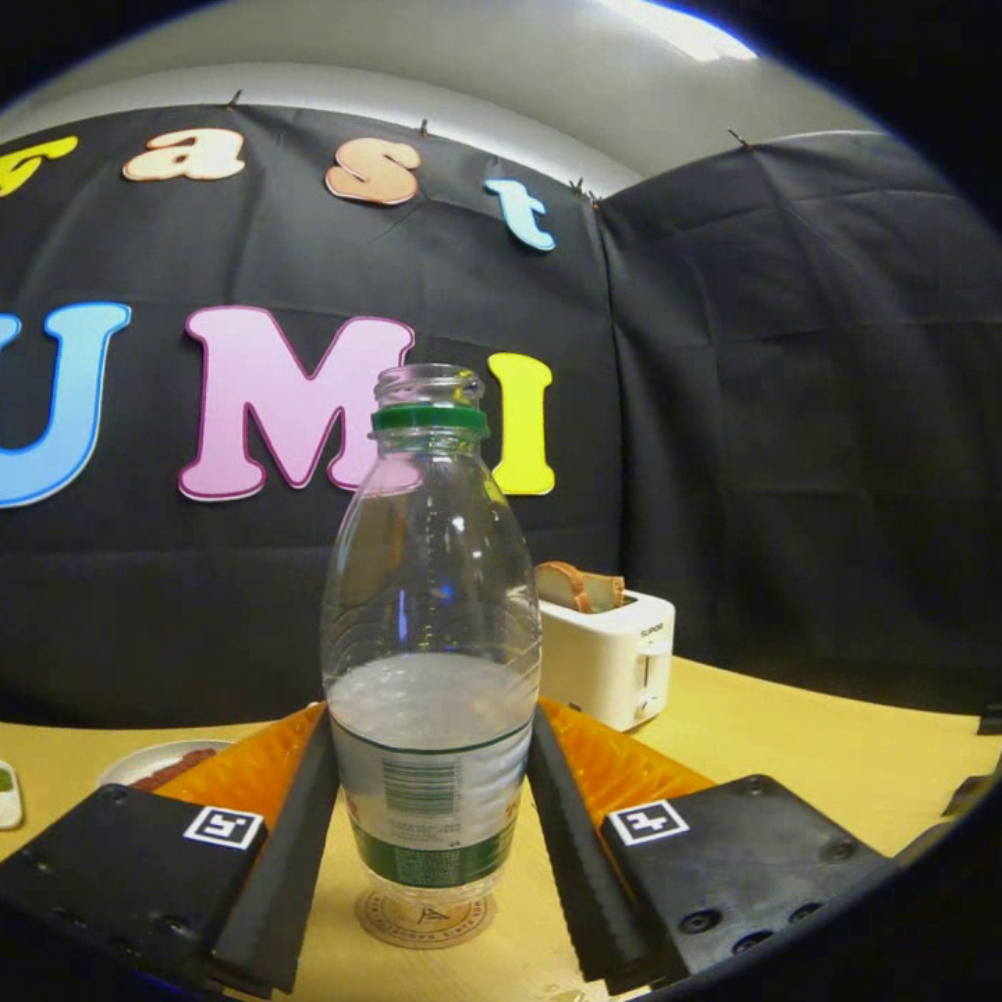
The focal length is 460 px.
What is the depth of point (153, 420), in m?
0.46
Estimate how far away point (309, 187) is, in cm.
56.9
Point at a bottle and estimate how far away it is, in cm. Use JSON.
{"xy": [430, 600], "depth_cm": 10.2}
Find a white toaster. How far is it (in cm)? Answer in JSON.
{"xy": [603, 670], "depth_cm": 40.8}
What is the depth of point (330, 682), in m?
0.11
